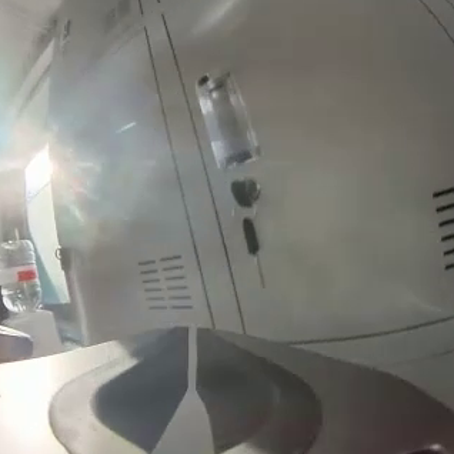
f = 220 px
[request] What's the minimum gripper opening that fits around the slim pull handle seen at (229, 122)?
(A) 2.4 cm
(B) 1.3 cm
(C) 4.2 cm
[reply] C
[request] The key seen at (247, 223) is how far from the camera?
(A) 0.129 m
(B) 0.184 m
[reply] B
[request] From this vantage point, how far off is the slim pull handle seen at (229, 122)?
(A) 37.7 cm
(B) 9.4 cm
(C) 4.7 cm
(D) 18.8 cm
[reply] D
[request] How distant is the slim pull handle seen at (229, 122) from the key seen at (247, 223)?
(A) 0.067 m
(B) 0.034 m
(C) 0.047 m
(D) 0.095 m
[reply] D
